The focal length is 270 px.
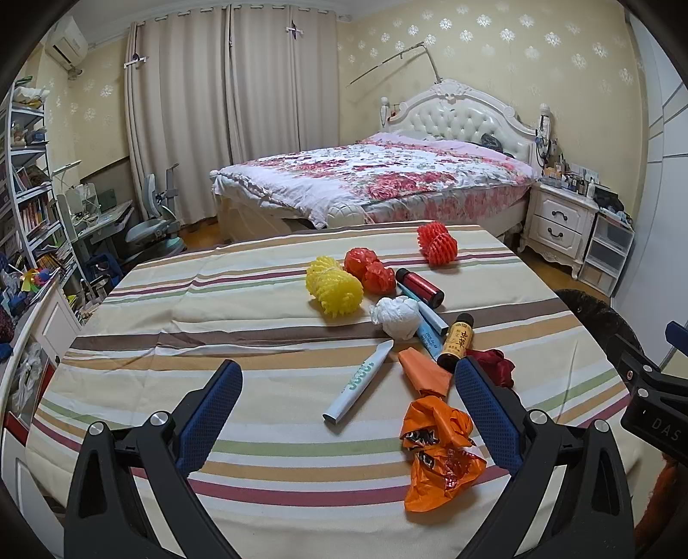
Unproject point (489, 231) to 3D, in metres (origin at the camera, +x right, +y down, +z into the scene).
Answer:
(0.758, -0.309, 1.248)

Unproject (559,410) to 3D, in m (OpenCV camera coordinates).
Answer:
(0.195, 0.113, 0.166)

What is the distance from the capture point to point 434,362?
0.24m

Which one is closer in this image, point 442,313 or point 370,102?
point 442,313

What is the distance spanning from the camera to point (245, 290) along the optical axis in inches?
13.89

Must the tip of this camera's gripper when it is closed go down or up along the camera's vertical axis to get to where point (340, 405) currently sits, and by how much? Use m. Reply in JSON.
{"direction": "down", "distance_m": 0.057}

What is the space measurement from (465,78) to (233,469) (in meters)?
2.87

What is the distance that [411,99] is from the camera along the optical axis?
7.223 ft

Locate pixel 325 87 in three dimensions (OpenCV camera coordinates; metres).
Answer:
(-0.281, -2.472, 2.550)

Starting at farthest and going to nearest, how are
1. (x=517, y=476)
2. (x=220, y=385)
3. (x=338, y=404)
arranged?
1. (x=338, y=404)
2. (x=220, y=385)
3. (x=517, y=476)

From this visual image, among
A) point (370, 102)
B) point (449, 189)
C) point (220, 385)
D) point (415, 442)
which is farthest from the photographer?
point (370, 102)

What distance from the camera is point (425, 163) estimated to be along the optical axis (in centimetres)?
117.7

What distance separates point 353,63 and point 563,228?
307.6cm

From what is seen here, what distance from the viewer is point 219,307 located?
32.2 cm

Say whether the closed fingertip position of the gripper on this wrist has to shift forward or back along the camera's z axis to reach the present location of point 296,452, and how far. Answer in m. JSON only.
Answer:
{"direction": "forward", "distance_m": 0.041}

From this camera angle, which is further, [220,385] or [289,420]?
[289,420]

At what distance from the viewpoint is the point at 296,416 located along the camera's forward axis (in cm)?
19.9

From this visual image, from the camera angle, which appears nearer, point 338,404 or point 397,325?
point 338,404

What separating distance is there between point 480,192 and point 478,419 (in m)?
1.19

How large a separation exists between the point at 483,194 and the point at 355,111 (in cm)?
273.7

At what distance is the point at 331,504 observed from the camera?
13.7 centimetres

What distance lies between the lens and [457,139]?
2.02m

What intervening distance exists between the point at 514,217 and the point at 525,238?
29.7 centimetres

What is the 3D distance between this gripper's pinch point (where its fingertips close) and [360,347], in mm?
132

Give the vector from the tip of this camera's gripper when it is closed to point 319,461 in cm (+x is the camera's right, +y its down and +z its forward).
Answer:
(-2.1, 9.4, 3.6)

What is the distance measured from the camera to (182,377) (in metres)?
0.23

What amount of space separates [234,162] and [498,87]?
2680 mm
